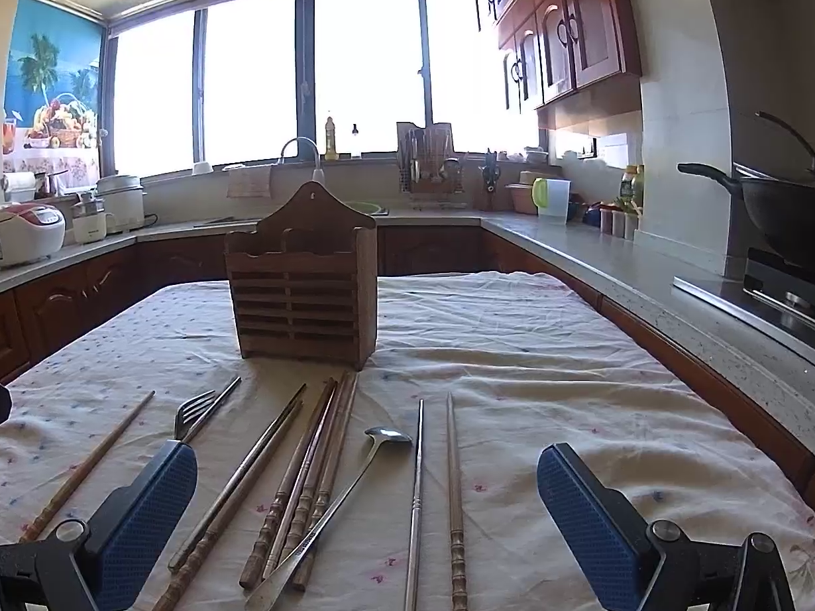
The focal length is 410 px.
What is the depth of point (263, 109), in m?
2.03
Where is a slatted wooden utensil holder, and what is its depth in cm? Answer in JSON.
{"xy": [303, 276], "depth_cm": 39.0}
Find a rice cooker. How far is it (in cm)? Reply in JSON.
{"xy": [26, 240], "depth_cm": 100.3}
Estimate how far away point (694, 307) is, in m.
0.39
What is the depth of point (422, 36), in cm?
182.3
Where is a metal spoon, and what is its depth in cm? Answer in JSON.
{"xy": [262, 599], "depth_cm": 15.7}
